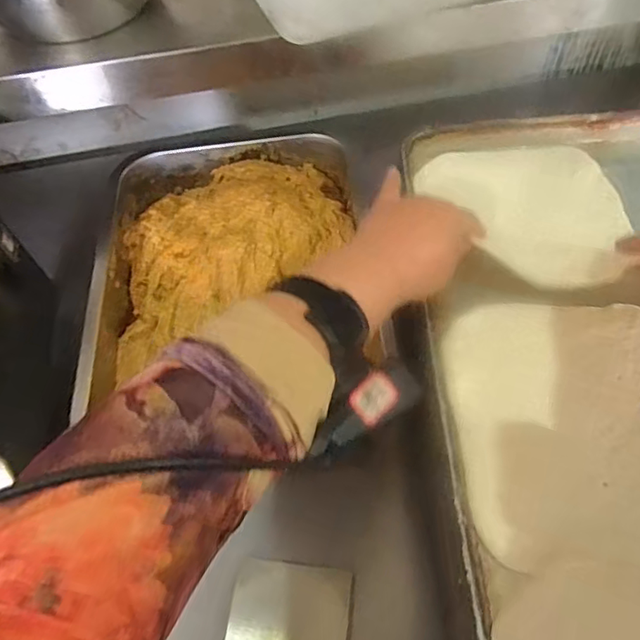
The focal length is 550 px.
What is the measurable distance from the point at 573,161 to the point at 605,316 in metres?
0.17

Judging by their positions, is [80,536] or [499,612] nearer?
[80,536]

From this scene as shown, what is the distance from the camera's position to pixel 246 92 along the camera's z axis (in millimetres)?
832

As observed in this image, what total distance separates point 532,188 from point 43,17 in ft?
1.49

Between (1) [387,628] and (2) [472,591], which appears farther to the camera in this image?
(1) [387,628]

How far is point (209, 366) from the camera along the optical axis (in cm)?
26.3

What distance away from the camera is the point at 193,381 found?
0.26m

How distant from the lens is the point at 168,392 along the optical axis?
25.6cm

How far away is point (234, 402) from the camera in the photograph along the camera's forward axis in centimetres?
26.3

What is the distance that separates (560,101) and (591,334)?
628 mm

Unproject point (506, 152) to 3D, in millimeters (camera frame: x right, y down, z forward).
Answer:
(187, -170, 539)

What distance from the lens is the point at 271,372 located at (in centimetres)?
27.3

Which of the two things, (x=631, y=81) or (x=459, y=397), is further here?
(x=631, y=81)

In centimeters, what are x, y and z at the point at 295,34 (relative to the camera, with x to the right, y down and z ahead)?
(-2.0, -22.7, 42.3)

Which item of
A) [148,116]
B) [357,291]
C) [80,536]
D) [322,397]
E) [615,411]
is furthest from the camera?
[148,116]

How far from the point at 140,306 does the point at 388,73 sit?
0.56 m

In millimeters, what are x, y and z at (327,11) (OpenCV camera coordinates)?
(6, -232, 398)

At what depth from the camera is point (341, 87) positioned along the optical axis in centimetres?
85.3

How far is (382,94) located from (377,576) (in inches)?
27.38

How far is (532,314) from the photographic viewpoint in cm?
43.9

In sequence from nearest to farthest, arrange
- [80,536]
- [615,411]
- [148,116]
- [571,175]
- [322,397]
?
[80,536]
[322,397]
[615,411]
[571,175]
[148,116]

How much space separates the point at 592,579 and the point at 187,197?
484 millimetres

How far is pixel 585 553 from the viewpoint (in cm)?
35.3
